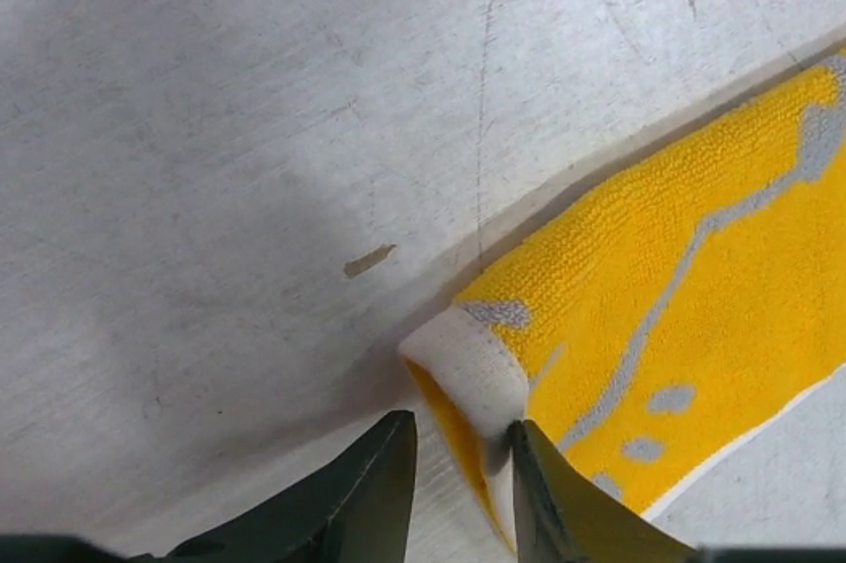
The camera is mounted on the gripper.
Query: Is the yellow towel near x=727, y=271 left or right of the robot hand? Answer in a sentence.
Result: The answer is right.
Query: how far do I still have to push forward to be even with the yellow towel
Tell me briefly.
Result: 2.2 inches or so.
